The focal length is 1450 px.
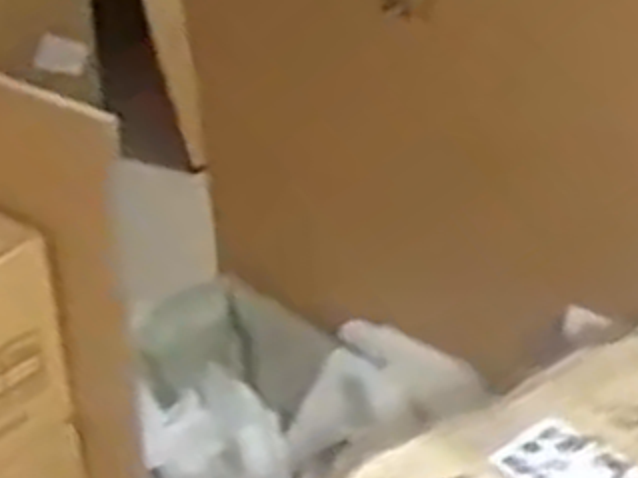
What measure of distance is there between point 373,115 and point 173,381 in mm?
314

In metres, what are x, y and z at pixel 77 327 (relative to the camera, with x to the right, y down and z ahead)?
(-0.120, 0.044, 0.710)

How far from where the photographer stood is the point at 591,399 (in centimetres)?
81.6

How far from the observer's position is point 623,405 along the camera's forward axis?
0.81m

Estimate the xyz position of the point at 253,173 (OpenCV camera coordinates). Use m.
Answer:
(-0.064, -0.064, 1.396)

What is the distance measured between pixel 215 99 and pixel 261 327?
0.708 feet

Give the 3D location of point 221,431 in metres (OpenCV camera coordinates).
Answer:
(-0.090, 0.176, 1.324)

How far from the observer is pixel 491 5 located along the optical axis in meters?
1.25

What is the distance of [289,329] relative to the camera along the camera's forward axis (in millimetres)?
1318

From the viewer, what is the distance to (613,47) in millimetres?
1293

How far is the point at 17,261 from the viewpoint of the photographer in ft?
2.16

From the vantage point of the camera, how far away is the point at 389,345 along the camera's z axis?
1.25 m

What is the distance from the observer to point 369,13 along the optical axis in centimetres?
126.5

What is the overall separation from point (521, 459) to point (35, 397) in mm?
256

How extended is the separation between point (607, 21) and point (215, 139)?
14.60 inches

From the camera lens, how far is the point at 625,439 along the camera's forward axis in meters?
0.79
